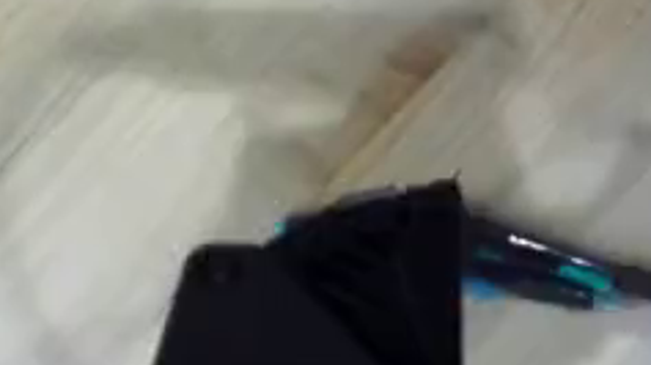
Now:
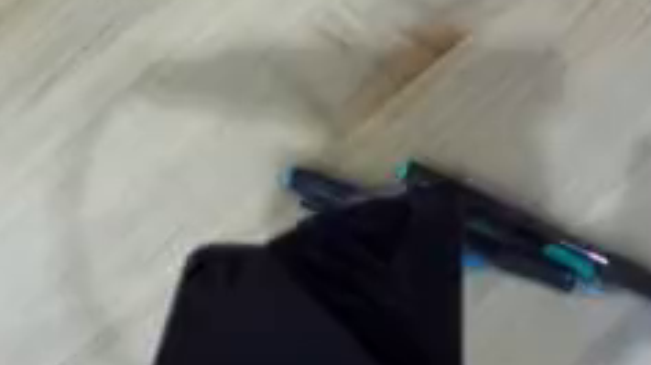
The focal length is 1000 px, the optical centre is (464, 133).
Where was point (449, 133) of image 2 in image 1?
[445, 157]
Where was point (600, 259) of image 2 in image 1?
[616, 273]
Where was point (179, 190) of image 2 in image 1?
[166, 256]
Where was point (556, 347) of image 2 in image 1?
out of view
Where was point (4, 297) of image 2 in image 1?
out of view
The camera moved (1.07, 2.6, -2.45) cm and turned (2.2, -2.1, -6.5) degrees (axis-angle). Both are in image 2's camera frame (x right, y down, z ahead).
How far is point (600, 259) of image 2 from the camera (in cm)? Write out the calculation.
Same point in image 1: (616, 273)
Lens distortion: small
Without the rotation = (616, 273) rotated by (-2.2, 2.1, 6.5) degrees = (635, 332)
Shift in y = 332 - 259 = 73 px
Pixels from centre = 332 - 133 = 199 px
Depth = (focal length * move down - pixels from centre * move ahead) / shift = (1000 * 2.6 - 199 * (-2.45)) / 73 = (2600 - (-487.55)) / 73 = 3087.55 / 73 = 42.3 cm
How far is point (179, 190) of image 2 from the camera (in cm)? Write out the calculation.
Same point in image 1: (166, 256)
Lens distortion: small
Without the rotation = (166, 256) rotated by (-2.2, 2.1, 6.5) degrees = (190, 261)
Shift in y = 261 - 190 = 71 px
Pixels from centre = 261 - 133 = 128 px
Depth = (focal length * move down - pixels from centre * move ahead) / shift = (1000 * 2.6 - 128 * (-2.45)) / 71 = (2600 - (-313.6)) / 71 = 2913.6 / 71 = 41.0 cm
